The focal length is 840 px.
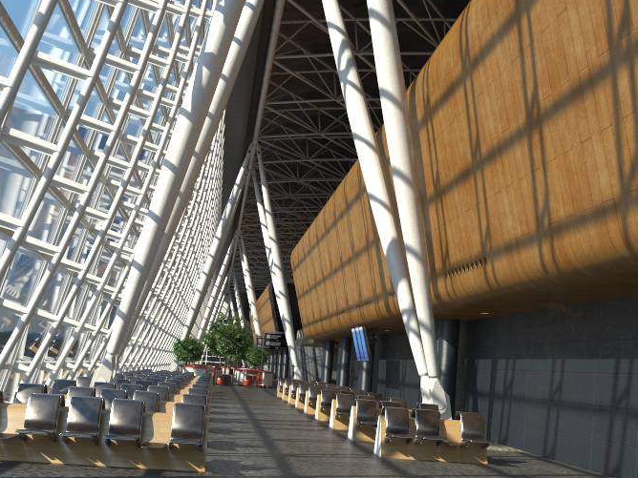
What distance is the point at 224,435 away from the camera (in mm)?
16331

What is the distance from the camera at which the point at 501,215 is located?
14.6m

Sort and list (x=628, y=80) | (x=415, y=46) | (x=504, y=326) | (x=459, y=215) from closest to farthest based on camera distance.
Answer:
(x=628, y=80) → (x=459, y=215) → (x=504, y=326) → (x=415, y=46)

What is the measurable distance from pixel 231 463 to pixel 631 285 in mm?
6543

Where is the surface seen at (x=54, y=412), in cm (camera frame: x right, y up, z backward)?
(-345, -226, -1074)

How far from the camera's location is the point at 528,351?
18266 millimetres

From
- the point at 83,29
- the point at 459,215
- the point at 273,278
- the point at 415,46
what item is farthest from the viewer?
the point at 273,278

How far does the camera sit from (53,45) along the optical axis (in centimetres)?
1276

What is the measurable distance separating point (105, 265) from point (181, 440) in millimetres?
14021

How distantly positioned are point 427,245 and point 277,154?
44.5 m

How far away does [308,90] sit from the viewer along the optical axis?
48878mm

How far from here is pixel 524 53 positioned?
1281 centimetres

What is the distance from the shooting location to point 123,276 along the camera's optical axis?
71.7 ft

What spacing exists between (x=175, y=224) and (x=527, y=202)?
9853 millimetres

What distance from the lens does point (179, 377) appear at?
25952mm

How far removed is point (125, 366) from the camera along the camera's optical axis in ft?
114

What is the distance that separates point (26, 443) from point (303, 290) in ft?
112

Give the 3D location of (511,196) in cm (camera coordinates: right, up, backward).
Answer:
(316, 69, -1407)

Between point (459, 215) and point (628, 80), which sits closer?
point (628, 80)

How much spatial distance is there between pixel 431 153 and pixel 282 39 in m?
24.3

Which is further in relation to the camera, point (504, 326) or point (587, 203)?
point (504, 326)

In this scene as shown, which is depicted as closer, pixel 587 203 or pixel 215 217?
pixel 587 203

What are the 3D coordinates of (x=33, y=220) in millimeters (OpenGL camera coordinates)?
(-4970, 311, -14645)
